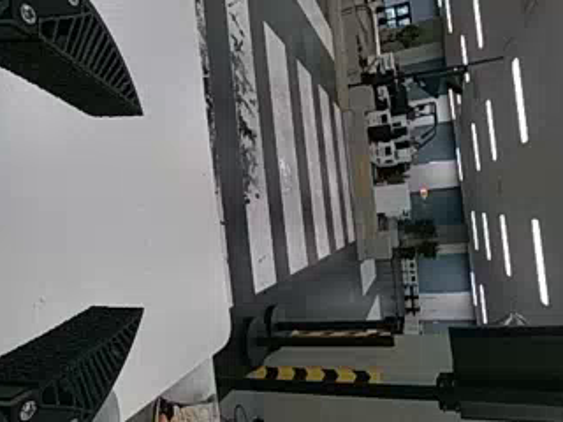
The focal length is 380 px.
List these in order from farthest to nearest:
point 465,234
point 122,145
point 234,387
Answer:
point 465,234, point 234,387, point 122,145

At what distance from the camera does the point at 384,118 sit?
354.38 inches

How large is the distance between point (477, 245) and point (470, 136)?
10.725 feet

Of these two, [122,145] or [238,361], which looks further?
[238,361]

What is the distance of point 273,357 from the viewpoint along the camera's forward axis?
2659mm

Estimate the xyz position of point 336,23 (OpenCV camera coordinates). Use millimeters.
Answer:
(953, -3235, 6563)

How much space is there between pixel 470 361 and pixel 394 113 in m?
9.00

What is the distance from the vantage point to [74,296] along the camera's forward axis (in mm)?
422

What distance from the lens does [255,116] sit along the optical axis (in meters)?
2.95

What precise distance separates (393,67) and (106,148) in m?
9.47

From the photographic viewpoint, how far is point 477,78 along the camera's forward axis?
858.3cm

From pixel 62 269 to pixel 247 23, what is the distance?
3.00 m

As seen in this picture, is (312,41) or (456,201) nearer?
(312,41)

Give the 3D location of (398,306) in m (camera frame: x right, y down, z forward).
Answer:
(3.882, 3.193, 12.743)

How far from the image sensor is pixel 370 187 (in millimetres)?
7743

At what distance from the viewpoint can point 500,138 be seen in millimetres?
7177

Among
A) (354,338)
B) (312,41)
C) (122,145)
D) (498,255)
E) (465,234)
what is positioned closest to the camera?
(122,145)

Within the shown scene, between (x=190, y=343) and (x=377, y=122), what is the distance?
902.0 centimetres

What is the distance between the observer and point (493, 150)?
7.80 m

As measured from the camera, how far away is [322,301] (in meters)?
4.17

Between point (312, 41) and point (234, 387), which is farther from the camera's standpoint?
point (312, 41)

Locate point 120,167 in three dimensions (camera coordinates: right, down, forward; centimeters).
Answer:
(-21.6, -5.8, 50.9)

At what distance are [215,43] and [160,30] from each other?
1.99 metres
